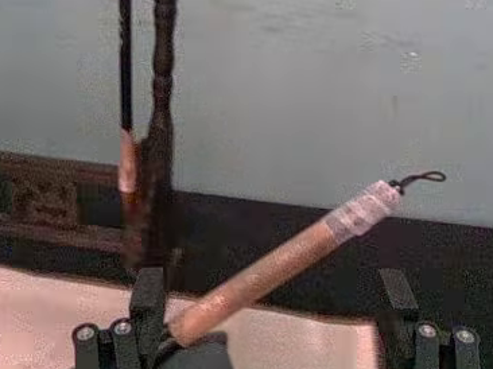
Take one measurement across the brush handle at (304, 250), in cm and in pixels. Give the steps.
True span ≈ 1.4 cm
Endpoints: (294, 236), (313, 264)
Apparent span = √((313 − 294)² + (264 − 236)²) = 34 px
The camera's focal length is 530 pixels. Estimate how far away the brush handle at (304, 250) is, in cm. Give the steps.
Distance from the camera = focal length × true span / apparent span = 530 × 1.4 / 34 = 21.8 cm
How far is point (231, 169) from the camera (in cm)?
51.0
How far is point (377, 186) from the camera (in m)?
0.23
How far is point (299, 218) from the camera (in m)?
0.48
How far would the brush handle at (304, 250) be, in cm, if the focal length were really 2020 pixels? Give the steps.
Distance from the camera = focal length × true span / apparent span = 2020 × 1.4 / 34 = 83.2 cm
